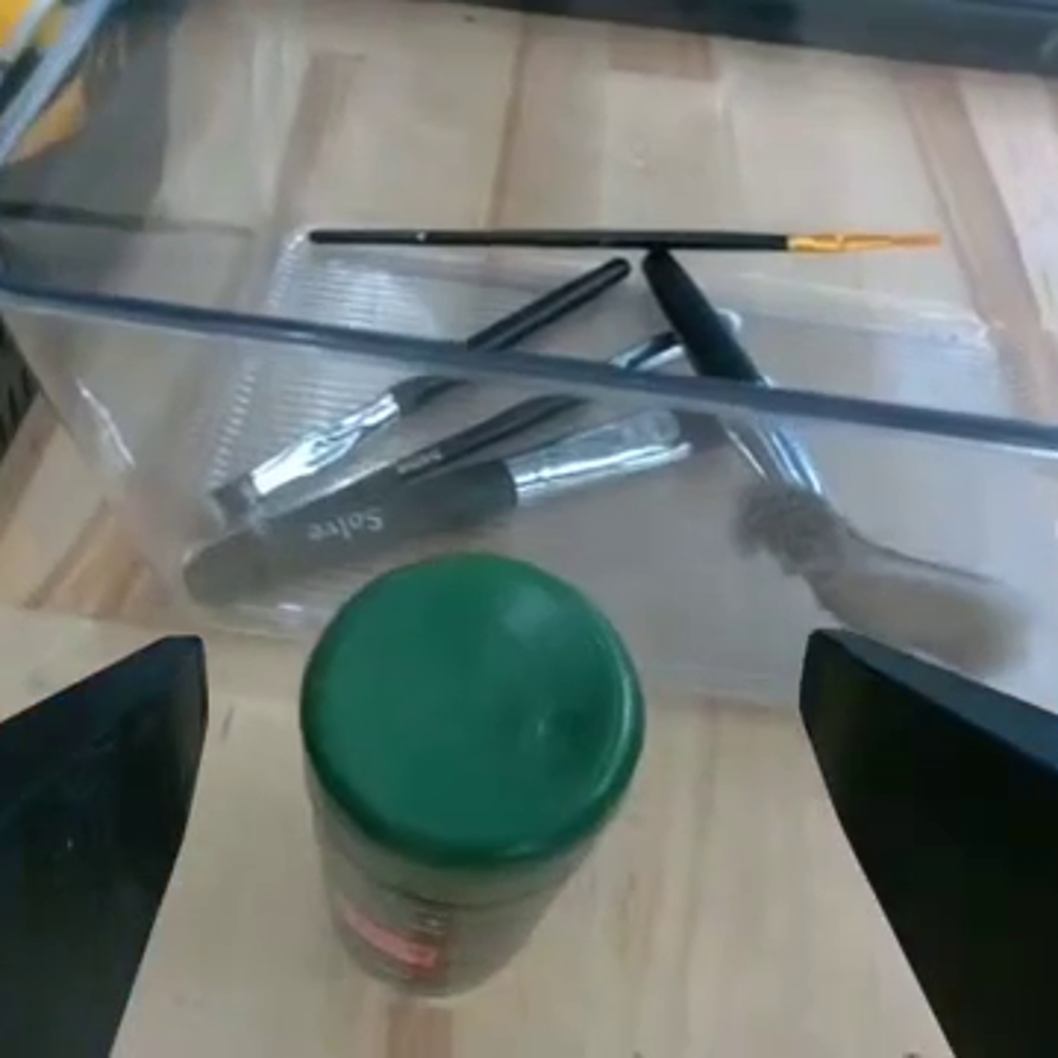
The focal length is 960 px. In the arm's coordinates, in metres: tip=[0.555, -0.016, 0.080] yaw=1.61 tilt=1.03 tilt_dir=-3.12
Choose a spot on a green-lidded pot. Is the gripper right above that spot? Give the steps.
Green-lidded pot: pixel (474, 709)
Spot straight below the gripper: (531, 683)
Error right in the picture ≈ -0.008 m
Error up in the picture ≈ -0.013 m
Picture right, in the arm's axes = (cos(yaw), sin(yaw)) = (cos(1.61), sin(1.61)) = (-0.039, 0.999)
Picture up, in the arm's axes = (-sin(yaw), cos(yaw)) = (-0.999, -0.039)
Move = error right × picture right + error up × picture up = -0.008 × (-0.039, 0.999) + (-0.013) × (-0.999, -0.039) = (0.013, -0.007) m
Target = tip + move = (0.555, -0.016) + (0.013, -0.007) = (0.568, -0.023) m
Length of the move = √(0.013² + (-0.007)²) = 0.015 m
Lined up (within 0.02 m)? 0.015 < 0.02, so yes
